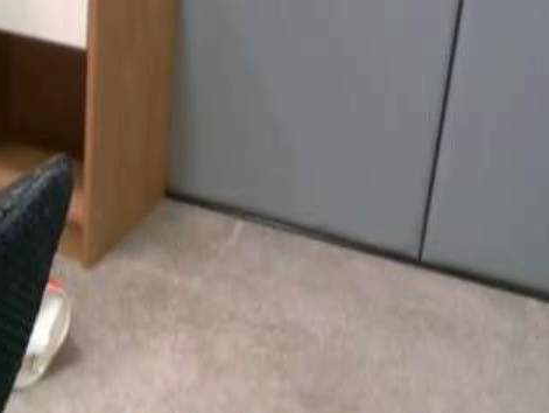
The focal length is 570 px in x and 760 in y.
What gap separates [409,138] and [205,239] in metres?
0.434

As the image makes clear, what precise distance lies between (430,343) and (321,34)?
486 millimetres

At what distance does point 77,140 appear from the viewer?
1.224 m

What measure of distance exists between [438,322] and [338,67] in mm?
412

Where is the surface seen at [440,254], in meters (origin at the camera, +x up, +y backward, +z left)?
(-0.073, -1.176, -0.340)

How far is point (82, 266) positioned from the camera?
978mm

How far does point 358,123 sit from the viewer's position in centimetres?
114.4

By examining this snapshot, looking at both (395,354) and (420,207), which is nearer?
(395,354)

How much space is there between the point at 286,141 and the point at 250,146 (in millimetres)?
81

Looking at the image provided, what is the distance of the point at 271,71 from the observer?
3.805 feet

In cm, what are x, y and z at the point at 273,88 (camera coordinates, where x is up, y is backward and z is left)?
(18.6, -116.8, 0.4)

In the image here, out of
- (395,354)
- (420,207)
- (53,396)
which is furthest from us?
(420,207)

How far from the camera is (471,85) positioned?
1.067 metres

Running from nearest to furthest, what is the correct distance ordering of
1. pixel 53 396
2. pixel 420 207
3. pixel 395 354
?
pixel 53 396, pixel 395 354, pixel 420 207

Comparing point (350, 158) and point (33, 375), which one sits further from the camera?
point (350, 158)

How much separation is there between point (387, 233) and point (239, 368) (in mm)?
488

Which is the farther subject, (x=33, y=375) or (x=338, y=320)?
(x=338, y=320)

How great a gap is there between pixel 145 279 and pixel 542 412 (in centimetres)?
64.4

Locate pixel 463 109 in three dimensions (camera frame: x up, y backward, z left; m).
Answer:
(0.142, -1.083, -0.362)

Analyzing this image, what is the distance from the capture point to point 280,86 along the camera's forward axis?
1.165 meters

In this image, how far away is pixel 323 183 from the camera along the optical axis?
119.8cm

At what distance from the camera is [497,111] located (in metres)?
1.068

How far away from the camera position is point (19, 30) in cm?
89.8
